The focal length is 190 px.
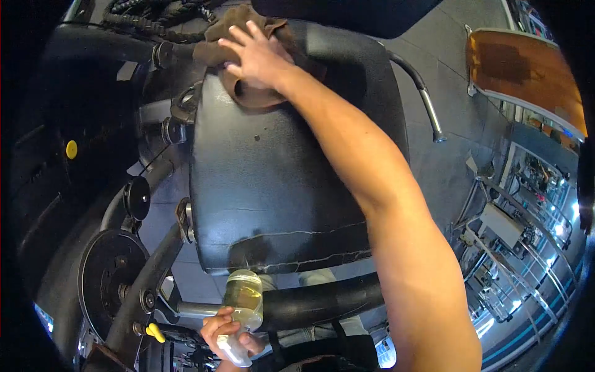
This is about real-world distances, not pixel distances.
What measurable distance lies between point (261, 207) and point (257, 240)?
6.6 cm

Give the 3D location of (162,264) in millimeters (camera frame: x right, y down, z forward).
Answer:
(-379, 216, 388)

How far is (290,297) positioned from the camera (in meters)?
0.588

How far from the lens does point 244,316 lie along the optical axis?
24.2cm

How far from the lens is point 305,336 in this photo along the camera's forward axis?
0.407 metres

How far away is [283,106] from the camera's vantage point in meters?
0.321

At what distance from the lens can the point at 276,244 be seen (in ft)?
1.148

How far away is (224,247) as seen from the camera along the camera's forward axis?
0.328 meters

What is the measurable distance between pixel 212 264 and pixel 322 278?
1.449 ft

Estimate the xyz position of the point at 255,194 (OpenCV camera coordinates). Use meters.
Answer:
(-0.078, 0.015, 0.325)

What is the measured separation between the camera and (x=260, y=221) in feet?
1.097

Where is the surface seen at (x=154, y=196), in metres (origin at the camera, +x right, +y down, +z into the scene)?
(-0.768, 0.056, 0.788)

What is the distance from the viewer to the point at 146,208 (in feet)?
1.352

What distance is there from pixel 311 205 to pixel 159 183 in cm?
88.0

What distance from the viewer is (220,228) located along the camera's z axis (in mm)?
321
